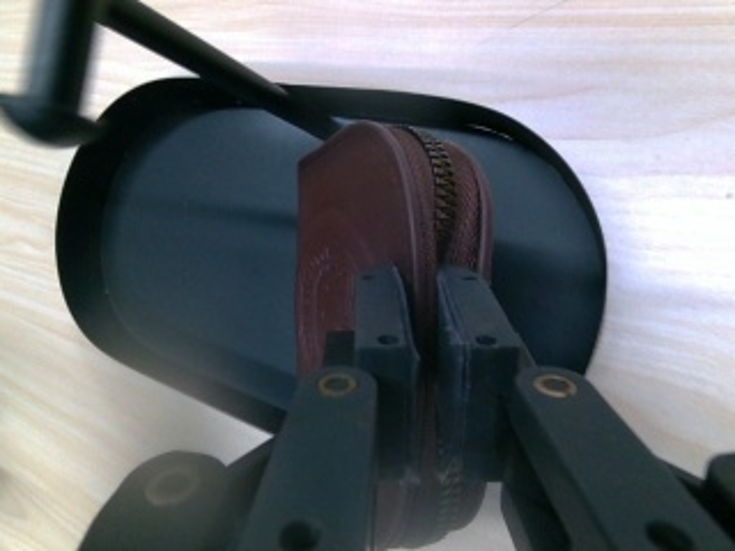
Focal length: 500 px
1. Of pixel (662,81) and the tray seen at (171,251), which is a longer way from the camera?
the tray seen at (171,251)
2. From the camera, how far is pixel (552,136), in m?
around 0.202 m
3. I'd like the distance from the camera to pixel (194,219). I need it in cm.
around 28.3 cm
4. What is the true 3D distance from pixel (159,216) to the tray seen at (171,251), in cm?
around 2.4 cm
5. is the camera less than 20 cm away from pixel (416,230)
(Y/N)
Y
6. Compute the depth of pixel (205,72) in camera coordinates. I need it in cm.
around 18.2 cm
